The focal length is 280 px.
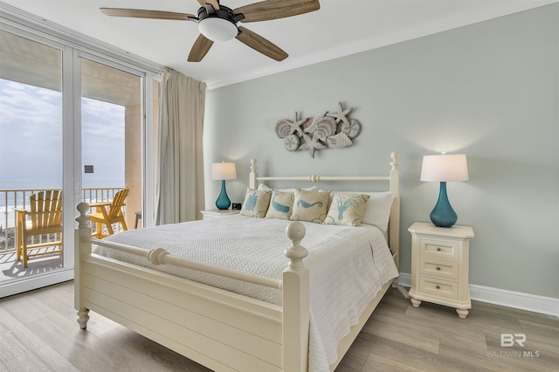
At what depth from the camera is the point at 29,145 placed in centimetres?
276

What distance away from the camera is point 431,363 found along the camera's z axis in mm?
1601

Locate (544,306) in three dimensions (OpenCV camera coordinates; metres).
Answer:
(2.14, 0.97, 2.23)

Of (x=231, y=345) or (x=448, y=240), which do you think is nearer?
(x=231, y=345)

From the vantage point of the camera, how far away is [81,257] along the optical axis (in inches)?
79.1

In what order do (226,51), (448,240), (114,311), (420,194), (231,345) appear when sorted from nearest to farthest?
(231,345), (114,311), (448,240), (420,194), (226,51)

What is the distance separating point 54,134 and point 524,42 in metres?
4.49

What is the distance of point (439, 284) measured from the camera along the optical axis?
2236 millimetres

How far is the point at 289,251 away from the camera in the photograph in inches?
43.9

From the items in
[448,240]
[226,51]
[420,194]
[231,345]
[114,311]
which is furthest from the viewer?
[226,51]

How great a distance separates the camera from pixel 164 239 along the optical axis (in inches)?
72.7

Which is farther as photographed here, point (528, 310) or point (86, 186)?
point (86, 186)

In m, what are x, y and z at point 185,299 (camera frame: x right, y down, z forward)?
(-0.50, 0.60, 1.46)

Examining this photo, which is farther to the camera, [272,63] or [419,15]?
[272,63]

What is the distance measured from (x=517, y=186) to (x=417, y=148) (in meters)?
0.85

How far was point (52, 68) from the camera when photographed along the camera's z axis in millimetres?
2898

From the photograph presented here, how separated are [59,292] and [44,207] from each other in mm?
902

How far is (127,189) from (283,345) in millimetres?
3264

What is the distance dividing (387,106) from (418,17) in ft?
2.67

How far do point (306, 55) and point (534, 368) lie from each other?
11.0 feet

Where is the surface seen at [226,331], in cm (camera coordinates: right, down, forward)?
(-25, 69, 132)

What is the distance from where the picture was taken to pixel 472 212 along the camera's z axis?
2.51m

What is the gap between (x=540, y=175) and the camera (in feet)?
7.38
